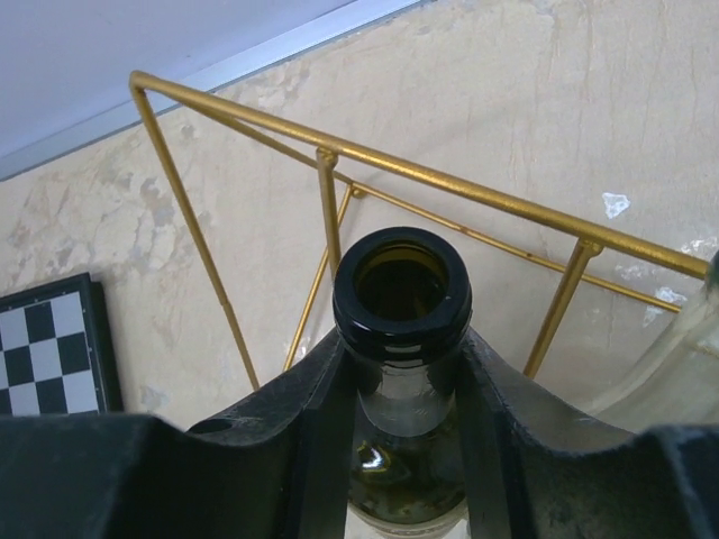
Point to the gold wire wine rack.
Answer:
[431,180]

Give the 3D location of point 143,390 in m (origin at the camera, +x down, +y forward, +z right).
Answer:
(0.110, 0.461, -0.194)

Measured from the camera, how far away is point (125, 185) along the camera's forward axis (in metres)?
0.472

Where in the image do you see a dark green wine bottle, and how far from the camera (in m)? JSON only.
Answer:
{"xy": [402, 326], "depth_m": 0.103}

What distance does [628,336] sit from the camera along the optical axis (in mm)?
301

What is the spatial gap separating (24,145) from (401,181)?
411 millimetres

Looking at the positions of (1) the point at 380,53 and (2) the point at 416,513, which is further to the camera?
(1) the point at 380,53

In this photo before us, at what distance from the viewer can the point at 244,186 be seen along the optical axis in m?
0.420

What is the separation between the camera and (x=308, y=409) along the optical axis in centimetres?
8.4

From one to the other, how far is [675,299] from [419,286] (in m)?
0.248

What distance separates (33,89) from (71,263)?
0.157 m

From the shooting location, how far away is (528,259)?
325mm

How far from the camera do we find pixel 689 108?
28.8 centimetres

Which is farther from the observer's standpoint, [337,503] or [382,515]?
[382,515]

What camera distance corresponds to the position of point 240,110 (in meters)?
0.165

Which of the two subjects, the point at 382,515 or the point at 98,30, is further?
the point at 98,30

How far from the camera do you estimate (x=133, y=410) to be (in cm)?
46.6

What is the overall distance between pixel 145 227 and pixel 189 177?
0.209ft

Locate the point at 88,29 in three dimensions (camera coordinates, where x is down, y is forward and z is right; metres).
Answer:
(-0.180, 0.390, -0.203)
